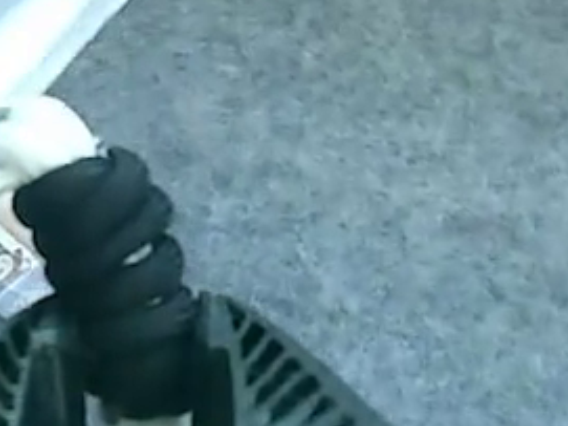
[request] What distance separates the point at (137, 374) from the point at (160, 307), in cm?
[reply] Approximately 0.9 centimetres.
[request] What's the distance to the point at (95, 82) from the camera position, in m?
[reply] Approximately 0.266 metres.
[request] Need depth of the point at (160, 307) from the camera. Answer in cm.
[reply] Approximately 11.6 centimetres.
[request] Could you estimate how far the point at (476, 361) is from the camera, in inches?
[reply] Approximately 9.5 inches.
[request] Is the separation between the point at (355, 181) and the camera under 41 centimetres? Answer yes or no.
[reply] Yes.
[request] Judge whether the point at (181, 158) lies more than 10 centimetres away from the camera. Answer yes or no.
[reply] Yes.
